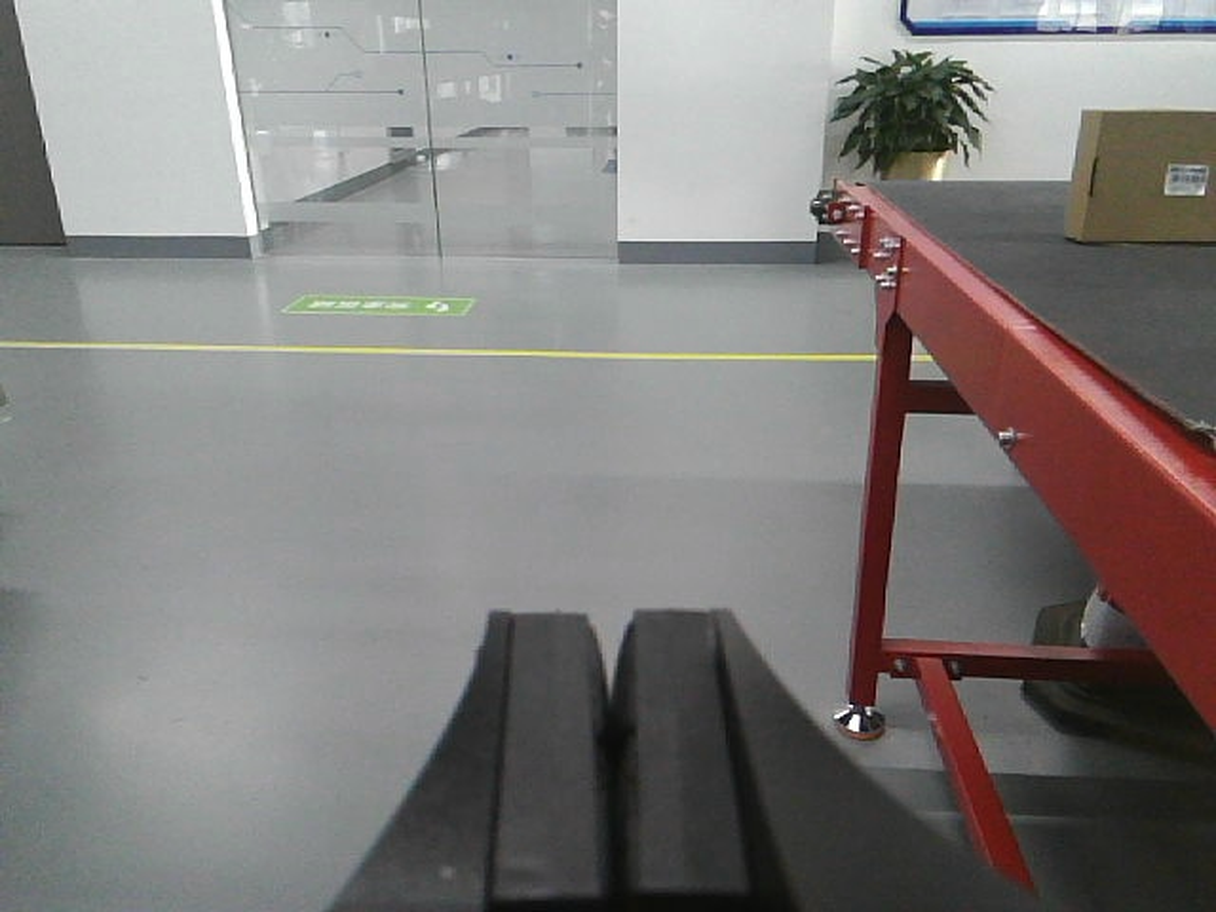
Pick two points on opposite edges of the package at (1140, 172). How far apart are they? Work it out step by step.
Actual size ~ 15.6 cm
Edges: (1139, 241), (1142, 110)
Apparent size = sqrt((1142 - 1139)**2 + (241 - 110)**2) = 131 px
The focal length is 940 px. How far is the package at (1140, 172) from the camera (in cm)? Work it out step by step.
Distance = focal length * actual size / apparent size = 940 * 15.6 / 131 = 111.9 cm
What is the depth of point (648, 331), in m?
3.354
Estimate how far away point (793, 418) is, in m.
2.586
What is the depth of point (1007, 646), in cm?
143.8
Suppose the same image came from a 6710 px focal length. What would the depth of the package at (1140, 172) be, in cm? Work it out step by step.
Distance = focal length * actual size / apparent size = 6710 * 15.6 / 131 = 799.1 cm
